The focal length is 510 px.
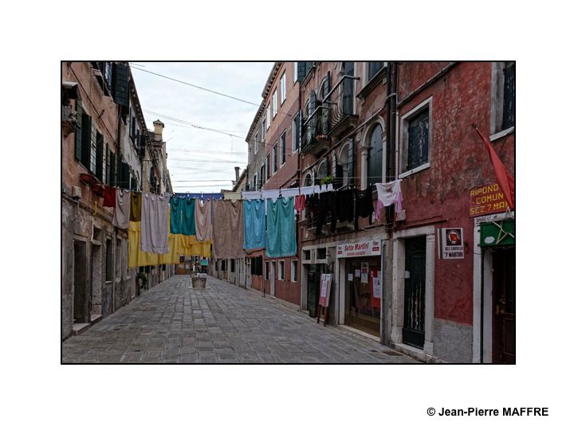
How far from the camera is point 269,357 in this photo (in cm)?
904

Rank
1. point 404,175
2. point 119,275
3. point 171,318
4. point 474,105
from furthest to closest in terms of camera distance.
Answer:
point 119,275 → point 171,318 → point 404,175 → point 474,105

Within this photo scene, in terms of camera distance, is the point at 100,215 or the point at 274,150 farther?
the point at 274,150

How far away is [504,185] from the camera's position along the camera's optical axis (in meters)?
6.05

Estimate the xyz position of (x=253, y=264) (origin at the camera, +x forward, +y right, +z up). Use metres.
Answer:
(30.33, -1.98, -2.99)

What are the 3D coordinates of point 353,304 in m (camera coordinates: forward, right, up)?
(13.46, 1.77, -2.39)

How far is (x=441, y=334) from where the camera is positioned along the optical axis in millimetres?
8234

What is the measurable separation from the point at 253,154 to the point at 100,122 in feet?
70.7

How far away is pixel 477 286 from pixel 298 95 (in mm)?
13573

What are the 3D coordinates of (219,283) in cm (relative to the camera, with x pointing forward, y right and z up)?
(4309, -574, -580)

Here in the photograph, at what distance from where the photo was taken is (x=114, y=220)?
41.1ft

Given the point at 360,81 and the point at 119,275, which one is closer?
the point at 360,81

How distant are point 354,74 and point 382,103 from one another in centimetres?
242

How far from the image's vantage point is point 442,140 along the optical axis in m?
8.46

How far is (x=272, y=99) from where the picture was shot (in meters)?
26.3

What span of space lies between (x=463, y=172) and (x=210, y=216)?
690 centimetres

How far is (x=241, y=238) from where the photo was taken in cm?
1319

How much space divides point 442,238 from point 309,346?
12.8 ft

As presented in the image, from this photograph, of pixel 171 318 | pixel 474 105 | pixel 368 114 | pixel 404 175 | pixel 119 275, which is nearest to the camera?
pixel 474 105

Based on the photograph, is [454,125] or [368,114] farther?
[368,114]

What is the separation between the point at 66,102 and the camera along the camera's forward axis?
898 cm

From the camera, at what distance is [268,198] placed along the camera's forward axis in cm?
1307

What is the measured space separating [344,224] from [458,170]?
18.4ft
